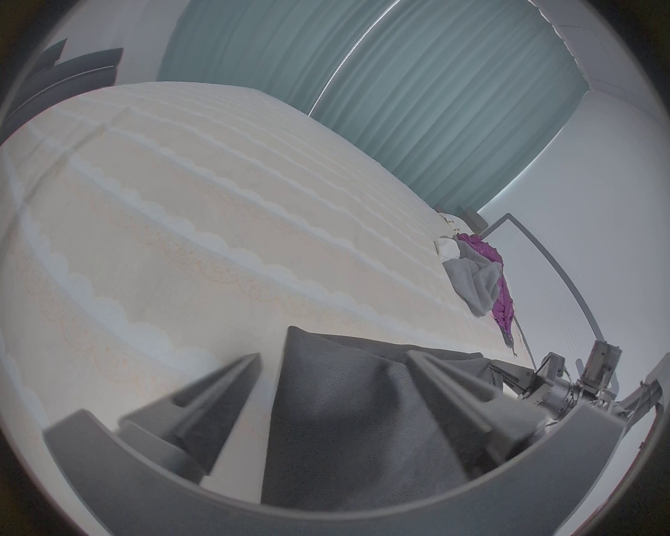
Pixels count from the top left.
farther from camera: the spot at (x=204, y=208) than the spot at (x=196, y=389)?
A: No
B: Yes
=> B
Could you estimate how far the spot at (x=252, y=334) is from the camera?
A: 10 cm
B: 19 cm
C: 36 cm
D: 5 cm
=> A
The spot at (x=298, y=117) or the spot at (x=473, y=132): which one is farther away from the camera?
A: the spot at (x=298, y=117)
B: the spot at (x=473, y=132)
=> B
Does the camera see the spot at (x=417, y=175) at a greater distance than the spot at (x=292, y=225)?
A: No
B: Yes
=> B
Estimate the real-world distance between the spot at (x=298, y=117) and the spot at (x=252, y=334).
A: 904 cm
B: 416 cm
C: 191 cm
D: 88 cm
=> D
